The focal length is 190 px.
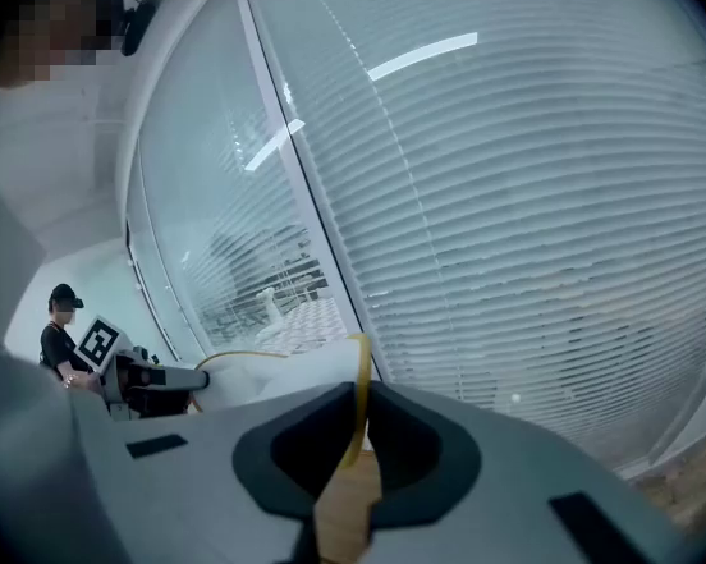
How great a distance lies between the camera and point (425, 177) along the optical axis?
262 mm

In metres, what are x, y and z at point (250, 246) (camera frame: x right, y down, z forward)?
(-0.275, -0.097, 0.482)

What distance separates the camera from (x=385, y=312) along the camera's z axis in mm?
370

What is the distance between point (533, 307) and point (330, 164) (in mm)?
427

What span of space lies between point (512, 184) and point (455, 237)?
0.12 metres

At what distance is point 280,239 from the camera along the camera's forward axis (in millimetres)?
425

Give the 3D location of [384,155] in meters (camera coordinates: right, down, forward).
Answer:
(0.048, -0.202, 0.275)

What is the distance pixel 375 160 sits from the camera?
0.932ft

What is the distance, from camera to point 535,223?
0.21m

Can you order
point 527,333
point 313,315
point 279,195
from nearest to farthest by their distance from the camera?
point 527,333, point 279,195, point 313,315

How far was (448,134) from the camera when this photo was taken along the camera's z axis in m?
0.22

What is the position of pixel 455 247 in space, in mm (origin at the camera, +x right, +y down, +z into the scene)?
(160, -55, 275)

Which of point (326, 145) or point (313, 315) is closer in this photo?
point (326, 145)

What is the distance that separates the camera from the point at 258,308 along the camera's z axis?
1.831 feet

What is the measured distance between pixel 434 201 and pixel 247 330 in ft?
2.28

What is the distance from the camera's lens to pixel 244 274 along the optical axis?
53.3 centimetres

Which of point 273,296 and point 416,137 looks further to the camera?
point 273,296

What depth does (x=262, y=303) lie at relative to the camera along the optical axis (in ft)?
1.77

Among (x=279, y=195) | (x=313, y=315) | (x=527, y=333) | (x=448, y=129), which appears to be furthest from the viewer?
(x=313, y=315)

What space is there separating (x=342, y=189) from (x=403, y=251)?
0.15 meters

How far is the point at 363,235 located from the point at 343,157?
142 millimetres

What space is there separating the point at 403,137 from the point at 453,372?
44.5cm

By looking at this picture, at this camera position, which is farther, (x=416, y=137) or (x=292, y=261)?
(x=292, y=261)
